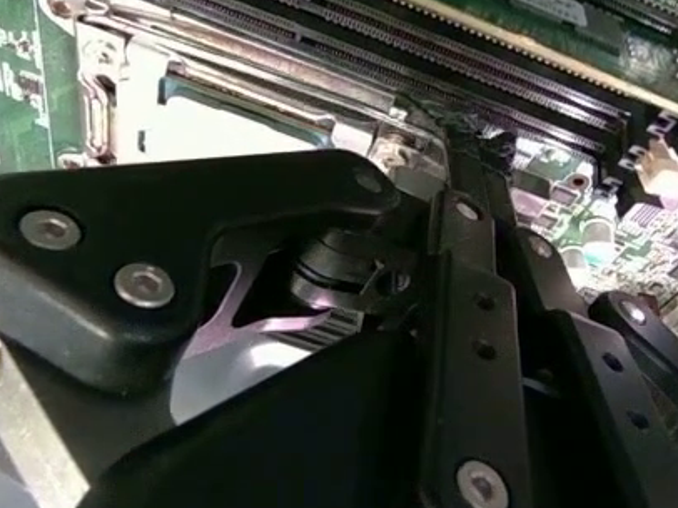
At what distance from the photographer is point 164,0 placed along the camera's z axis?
142 mm

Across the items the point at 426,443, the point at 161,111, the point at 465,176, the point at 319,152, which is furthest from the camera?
the point at 161,111

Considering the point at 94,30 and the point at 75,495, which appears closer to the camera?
the point at 75,495

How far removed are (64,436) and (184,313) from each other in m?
0.017

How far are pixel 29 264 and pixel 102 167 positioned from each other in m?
0.022

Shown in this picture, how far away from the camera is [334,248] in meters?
0.108

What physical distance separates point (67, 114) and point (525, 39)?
5.20 inches

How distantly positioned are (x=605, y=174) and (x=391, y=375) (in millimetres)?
80

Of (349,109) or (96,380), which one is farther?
(349,109)

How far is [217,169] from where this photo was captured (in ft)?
0.327

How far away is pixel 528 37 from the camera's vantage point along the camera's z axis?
0.309 ft

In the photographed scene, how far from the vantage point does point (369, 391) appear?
0.079 meters

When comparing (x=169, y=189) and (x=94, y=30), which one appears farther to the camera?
(x=94, y=30)

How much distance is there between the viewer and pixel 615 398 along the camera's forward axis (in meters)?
0.082

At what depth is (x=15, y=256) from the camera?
0.238 feet

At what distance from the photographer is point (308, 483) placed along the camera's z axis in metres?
0.066

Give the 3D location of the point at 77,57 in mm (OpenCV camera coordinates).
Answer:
(-63, -47, 163)

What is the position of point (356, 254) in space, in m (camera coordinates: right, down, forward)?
(0.003, 0.000, 0.108)

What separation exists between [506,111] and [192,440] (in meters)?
0.104

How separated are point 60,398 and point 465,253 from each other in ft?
0.200

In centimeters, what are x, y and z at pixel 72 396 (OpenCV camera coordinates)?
(-2.8, 1.5, 7.4)

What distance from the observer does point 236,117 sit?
15.6 cm

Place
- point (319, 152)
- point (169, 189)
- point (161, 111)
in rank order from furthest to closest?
point (161, 111) > point (319, 152) > point (169, 189)
